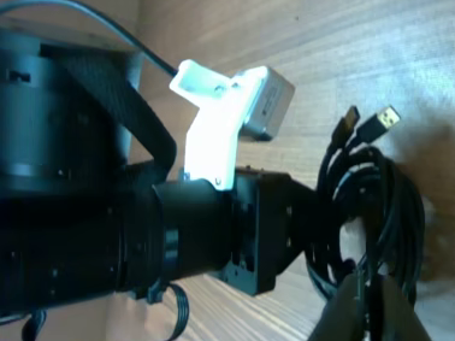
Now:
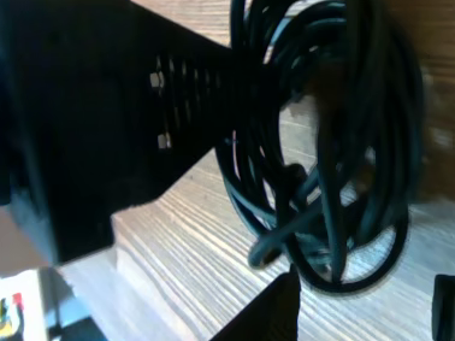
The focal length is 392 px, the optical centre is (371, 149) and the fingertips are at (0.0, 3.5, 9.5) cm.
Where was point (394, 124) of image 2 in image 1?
[410, 233]
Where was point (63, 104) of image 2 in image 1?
[266, 222]
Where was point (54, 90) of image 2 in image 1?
[265, 217]
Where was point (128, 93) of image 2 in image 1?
[285, 217]
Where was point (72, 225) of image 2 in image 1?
[262, 277]
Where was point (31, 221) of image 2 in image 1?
[244, 273]
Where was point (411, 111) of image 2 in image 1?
[417, 230]
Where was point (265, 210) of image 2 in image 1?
[329, 283]
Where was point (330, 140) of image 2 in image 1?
[372, 243]
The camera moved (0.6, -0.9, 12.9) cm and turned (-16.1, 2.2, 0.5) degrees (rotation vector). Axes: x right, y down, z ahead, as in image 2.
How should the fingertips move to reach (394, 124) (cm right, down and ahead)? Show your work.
Match in image 1: (410, 233)
Lens distortion: small
Without the rotation = (410, 233) rotated by (16.1, -2.2, -0.5) degrees = (394, 121)
Parallax in y = 121 - 124 = -3 px, too small to triangulate
Depth by eye ≈ 13.1 cm
Right of the camera = (x - centre x) × depth / focal length = (394 - 371) × 13.1 / 392 = 0.8 cm
Down from the camera = (y - centre y) × depth / focal length = (124 - 149) × 13.1 / 392 = -0.8 cm
From the fingertips = (right, down, depth) - fingertips = (0.8, -0.8, 13.1) - (0.0, 3.5, 9.5) = (0.8, -4.3, 3.6) cm
Would closing now pinch that exact spot? no
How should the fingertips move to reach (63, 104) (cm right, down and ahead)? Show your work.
Match in image 1: (266, 222)
Lens distortion: small
Without the rotation = (266, 222) rotated by (16.1, -2.2, -0.5) degrees = (251, 112)
Parallax in x = 251 - 63 = 188 px
Pixels from centre = 251 - 371 = -120 px
Depth = (focal length × move right - pixels from centre × move ahead) / parallax = (392 × 0.6 - (-120) × 12.9) / 188 = (235.2 - (-1548)) / 188 = 1783.2 / 188 = 9.5 cm
Right of the camera ≈ -7.6 cm
Down from the camera ≈ -1.1 cm
From the fingertips = (right, down, depth) - fingertips = (-7.6, -1.1, 9.5) - (0.0, 3.5, 9.5) = (-7.6, -4.6, 0.0) cm
Would closing now pinch that exact spot? no
